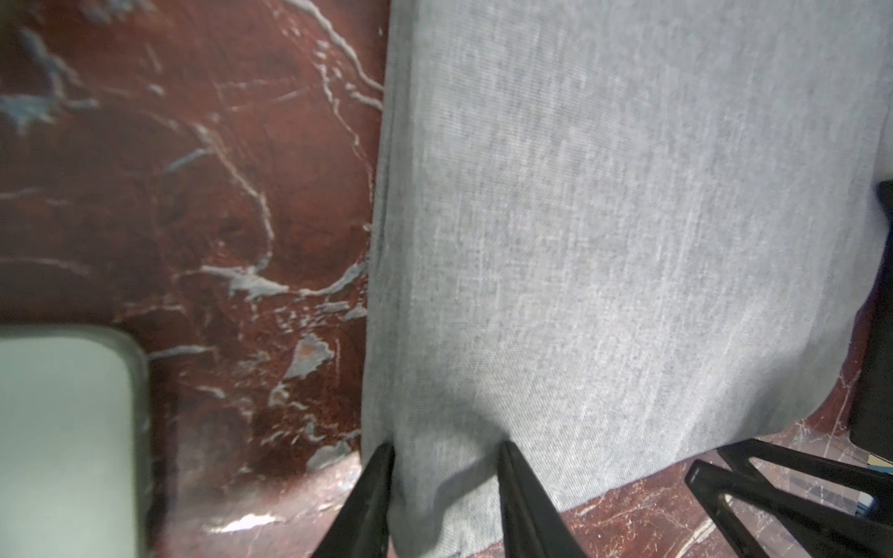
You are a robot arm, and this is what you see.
gripper-frame offset to the grey cloth at x=630, y=227?
a) 0.049 m to the left, 0.062 m down, 0.017 m forward
b) 0.049 m to the left, 0.062 m up, 0.017 m forward
c) 0.049 m to the right, 0.062 m down, 0.017 m forward
d) 0.049 m to the right, 0.062 m up, 0.017 m forward
Answer: d)
